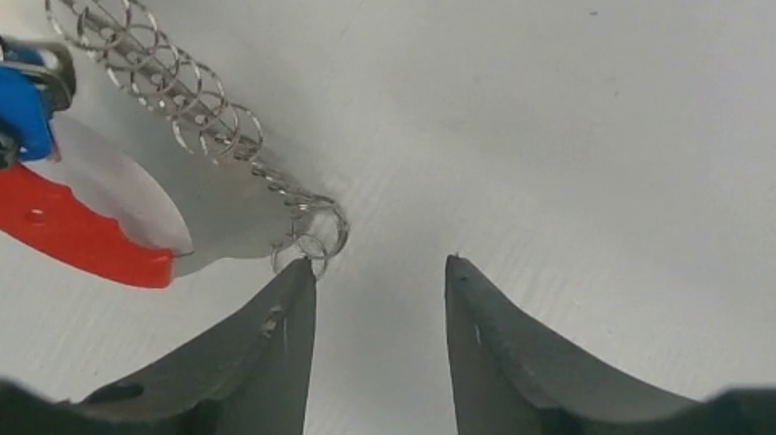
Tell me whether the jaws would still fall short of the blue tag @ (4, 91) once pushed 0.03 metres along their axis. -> Yep.
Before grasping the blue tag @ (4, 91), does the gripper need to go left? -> Yep.
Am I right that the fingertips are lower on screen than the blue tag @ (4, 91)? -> Yep.
